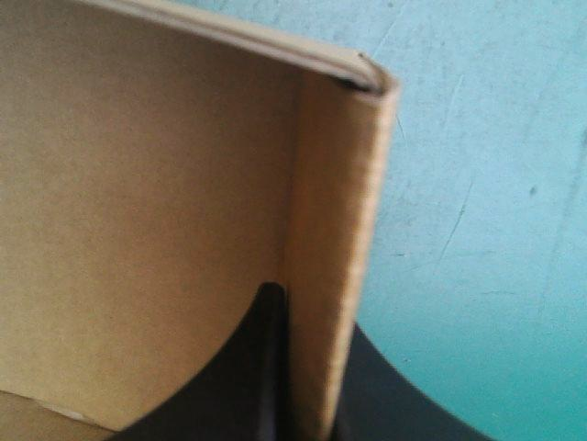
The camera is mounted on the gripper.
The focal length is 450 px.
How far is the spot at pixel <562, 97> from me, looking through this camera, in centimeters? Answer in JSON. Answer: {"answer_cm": 22.5}
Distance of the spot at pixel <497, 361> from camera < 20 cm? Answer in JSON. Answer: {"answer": false}
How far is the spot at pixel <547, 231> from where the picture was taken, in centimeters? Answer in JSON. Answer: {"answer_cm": 23.2}
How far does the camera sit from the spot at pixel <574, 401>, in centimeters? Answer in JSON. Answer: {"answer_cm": 24.4}
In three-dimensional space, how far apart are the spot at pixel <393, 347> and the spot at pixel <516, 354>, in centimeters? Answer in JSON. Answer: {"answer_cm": 6.6}
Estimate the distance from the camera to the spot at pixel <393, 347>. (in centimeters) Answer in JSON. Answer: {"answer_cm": 23.4}
